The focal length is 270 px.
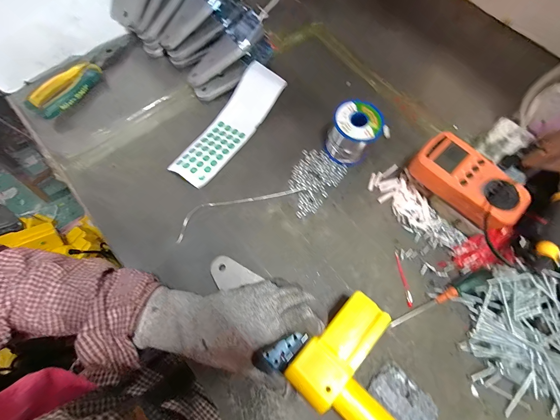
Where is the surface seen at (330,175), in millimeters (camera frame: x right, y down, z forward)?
(73, -49, 387)

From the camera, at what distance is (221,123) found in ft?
1.344

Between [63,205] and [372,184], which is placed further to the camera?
[63,205]

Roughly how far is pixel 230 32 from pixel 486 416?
60.8 centimetres

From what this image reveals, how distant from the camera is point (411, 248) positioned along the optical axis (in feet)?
1.160

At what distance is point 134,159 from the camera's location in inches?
15.05

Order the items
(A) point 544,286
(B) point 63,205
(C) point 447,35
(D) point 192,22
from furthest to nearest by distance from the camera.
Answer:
(B) point 63,205
(C) point 447,35
(D) point 192,22
(A) point 544,286

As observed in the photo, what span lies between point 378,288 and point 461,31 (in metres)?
0.554

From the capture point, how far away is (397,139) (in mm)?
414

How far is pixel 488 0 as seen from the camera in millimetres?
513

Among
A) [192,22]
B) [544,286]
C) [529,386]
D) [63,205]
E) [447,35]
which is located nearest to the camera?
[529,386]

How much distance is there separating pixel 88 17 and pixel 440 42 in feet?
2.066

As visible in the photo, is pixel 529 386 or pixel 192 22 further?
pixel 192 22

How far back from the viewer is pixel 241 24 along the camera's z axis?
433 mm

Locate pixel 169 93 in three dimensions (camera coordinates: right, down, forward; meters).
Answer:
(-0.177, -0.188, 0.430)

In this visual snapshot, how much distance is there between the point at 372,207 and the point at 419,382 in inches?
8.42

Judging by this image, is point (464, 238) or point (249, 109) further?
point (249, 109)

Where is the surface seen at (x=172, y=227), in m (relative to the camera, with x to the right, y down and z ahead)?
(-0.139, 0.023, 0.347)

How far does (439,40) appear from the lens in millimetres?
534

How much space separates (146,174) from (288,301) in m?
0.270

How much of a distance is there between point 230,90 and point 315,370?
1.314 feet

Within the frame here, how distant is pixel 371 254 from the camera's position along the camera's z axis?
13.91 inches

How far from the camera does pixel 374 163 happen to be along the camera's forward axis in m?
0.396
